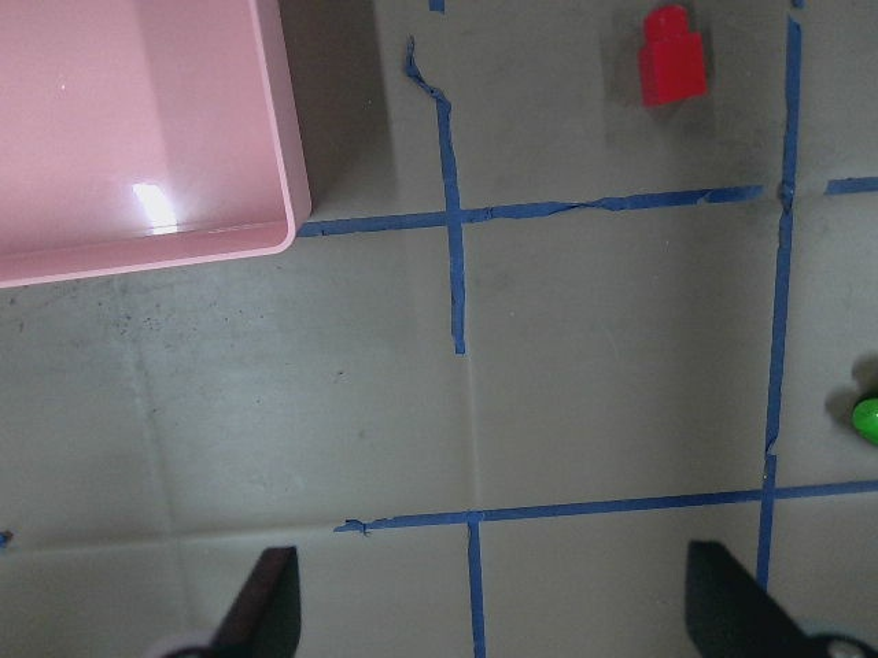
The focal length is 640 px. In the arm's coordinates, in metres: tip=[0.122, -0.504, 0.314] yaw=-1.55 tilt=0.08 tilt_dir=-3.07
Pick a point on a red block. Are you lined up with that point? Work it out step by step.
Red block: pixel (672, 55)
Going straight down, the gripper lands at: (456, 325)
Gap right in the picture ~ 0.139 m
Gap up in the picture ~ 0.178 m
Picture right, in the arm's axes = (cos(yaw), sin(yaw)) = (cos(-1.55), sin(-1.55)) = (0.021, -1.000)
Picture up, in the arm's axes = (-sin(yaw), cos(yaw)) = (1.000, 0.021)
Move = gap right * picture right + gap up * picture up = 0.139 * (0.021, -1.000) + 0.178 * (1.000, 0.021) = (0.181, -0.135) m
New position = tip + move = (0.122, -0.504) + (0.181, -0.135) = (0.303, -0.639) m
Distance to move = sqrt(0.181**2 + (-0.135)**2) = 0.226 m
Lined up (within 0.02 m)? 0.226 >= 0.02, so no
